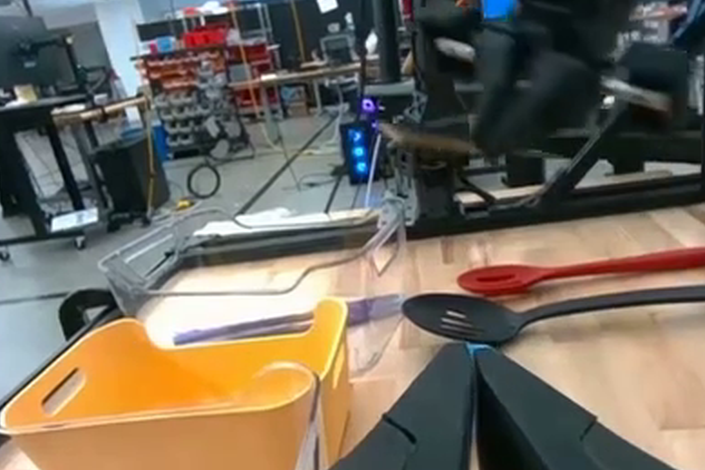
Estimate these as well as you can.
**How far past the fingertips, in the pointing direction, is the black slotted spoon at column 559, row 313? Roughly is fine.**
35 cm

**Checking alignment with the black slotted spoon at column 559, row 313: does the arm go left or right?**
right

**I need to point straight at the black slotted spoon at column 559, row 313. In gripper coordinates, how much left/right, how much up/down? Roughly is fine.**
right: 11 cm, down: 15 cm

